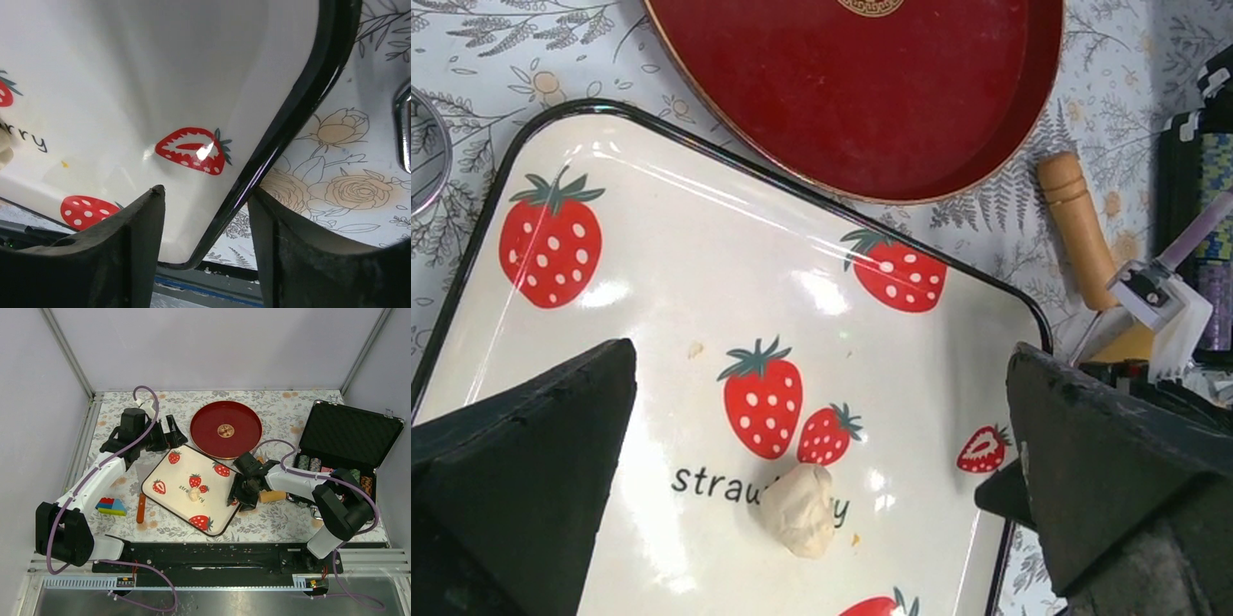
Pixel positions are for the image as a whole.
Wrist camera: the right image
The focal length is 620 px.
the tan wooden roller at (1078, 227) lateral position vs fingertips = 7 in right
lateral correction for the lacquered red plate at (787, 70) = left
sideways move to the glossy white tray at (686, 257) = 3 in left
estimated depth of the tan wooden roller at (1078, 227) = 17 in
